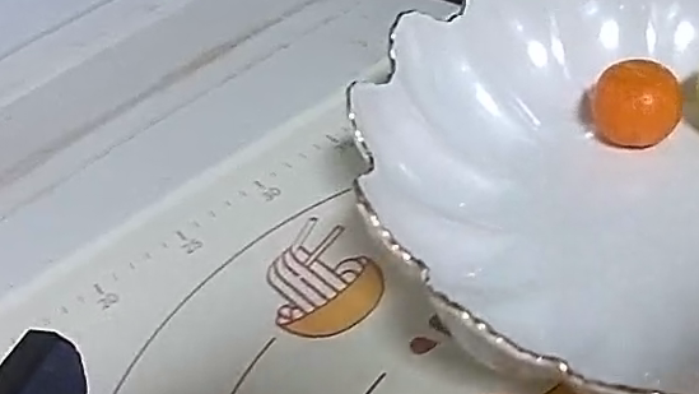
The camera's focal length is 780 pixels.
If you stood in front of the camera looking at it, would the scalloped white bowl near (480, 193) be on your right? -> no
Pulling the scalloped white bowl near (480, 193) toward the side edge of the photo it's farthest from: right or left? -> left
